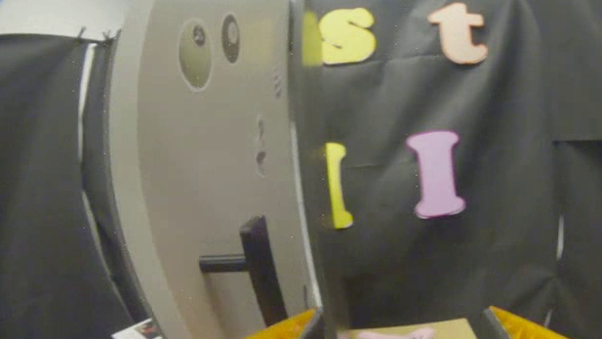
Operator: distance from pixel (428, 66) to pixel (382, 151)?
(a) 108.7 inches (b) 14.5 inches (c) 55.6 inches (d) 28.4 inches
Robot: (b) 14.5 inches
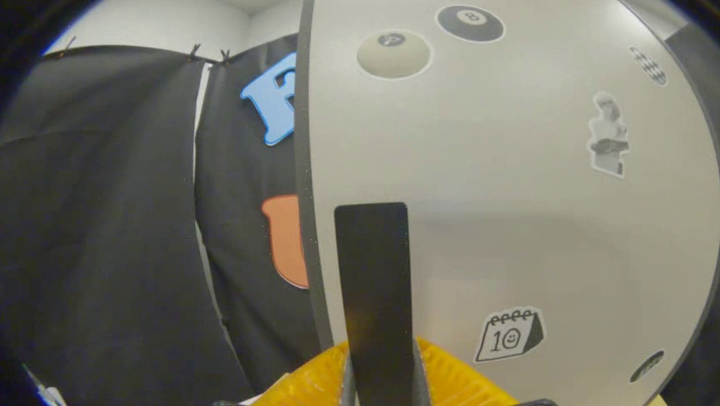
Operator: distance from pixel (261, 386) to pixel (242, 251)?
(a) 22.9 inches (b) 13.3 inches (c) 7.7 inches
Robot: (a) 22.9 inches
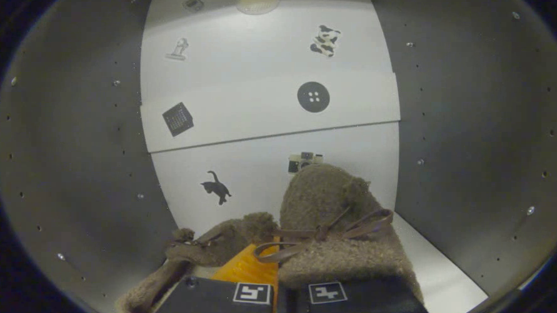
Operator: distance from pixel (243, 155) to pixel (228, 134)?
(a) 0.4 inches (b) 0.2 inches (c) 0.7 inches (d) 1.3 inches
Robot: (d) 1.3 inches
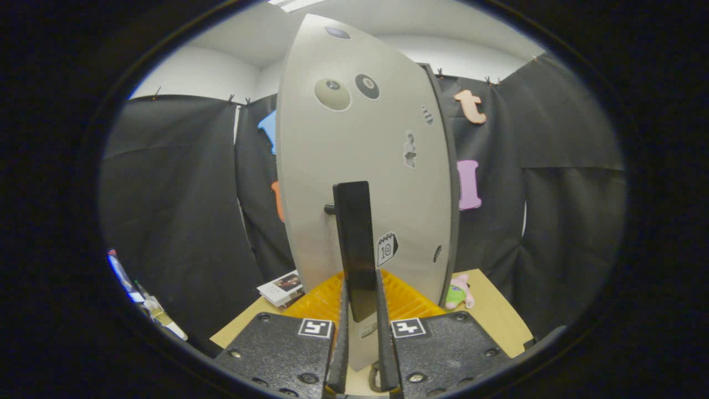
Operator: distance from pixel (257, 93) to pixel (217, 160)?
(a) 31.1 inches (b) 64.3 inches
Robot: (a) 31.1 inches
